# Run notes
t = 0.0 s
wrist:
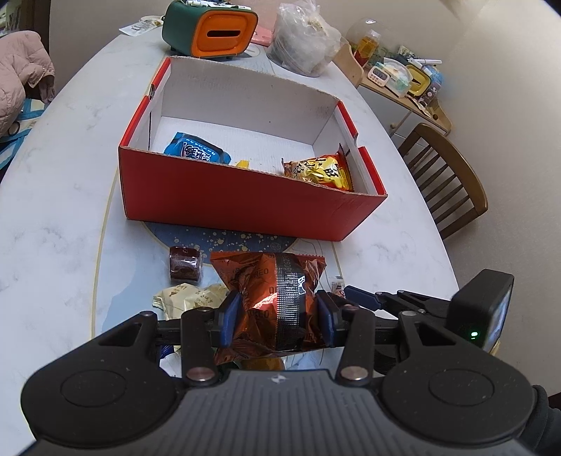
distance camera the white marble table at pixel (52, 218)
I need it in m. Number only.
0.218
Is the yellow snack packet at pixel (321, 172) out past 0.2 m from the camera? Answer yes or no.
Yes.
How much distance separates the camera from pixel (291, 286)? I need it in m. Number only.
0.128
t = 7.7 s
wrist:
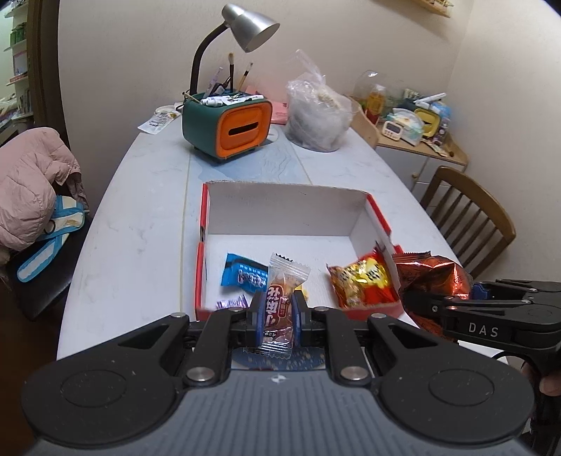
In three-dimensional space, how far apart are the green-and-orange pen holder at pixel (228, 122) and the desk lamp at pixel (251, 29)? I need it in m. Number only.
0.315
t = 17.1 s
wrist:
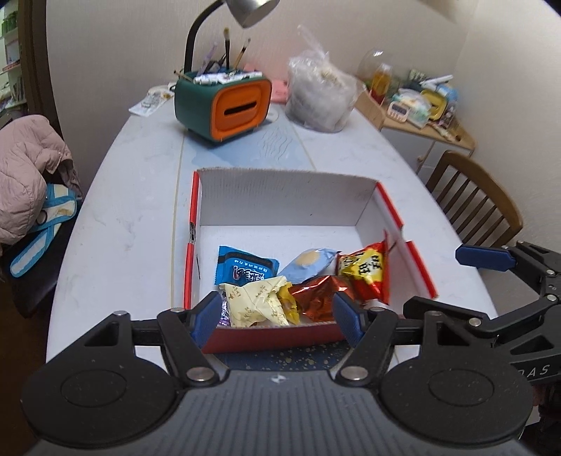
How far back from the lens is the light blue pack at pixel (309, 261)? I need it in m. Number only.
0.350
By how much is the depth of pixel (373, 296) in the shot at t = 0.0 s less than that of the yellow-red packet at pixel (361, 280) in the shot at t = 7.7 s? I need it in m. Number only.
0.084
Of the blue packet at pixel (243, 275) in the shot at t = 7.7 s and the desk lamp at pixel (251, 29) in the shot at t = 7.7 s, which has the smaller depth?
blue packet
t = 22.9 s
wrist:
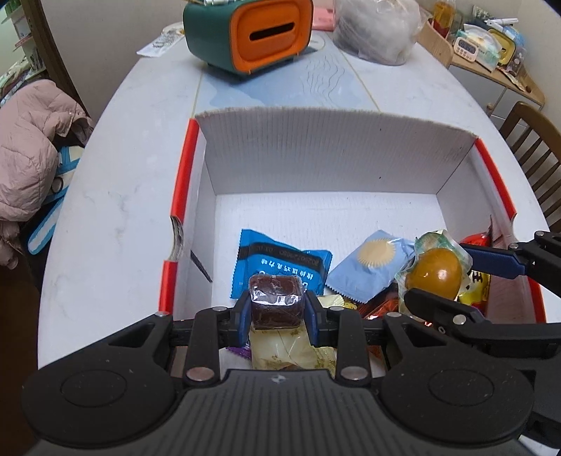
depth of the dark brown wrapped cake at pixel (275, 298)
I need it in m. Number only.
0.138
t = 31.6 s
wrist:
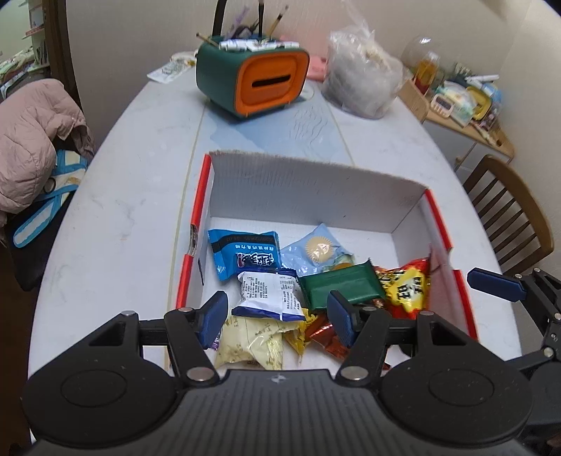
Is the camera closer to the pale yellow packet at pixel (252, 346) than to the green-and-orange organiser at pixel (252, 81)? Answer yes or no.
Yes.
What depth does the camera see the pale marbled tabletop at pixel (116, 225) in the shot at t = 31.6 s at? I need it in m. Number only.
0.306
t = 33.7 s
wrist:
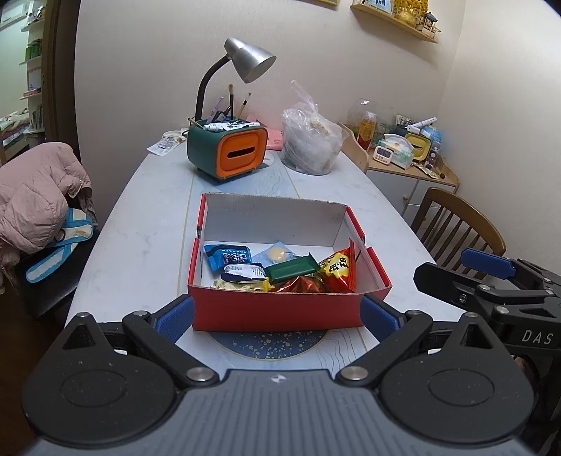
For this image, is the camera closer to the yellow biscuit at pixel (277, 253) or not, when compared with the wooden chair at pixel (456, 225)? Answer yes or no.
Yes.
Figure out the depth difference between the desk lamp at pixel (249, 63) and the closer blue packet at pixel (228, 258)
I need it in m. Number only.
0.250
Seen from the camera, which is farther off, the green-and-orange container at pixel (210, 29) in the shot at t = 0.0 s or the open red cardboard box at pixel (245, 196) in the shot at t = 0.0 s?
green-and-orange container
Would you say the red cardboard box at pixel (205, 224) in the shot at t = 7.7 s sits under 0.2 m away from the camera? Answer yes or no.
No.
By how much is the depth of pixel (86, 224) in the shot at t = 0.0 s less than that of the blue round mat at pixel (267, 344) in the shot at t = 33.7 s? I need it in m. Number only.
0.125
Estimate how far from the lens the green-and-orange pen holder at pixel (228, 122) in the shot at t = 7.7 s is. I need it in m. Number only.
0.540
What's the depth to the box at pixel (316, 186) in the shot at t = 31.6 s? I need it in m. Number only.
0.304
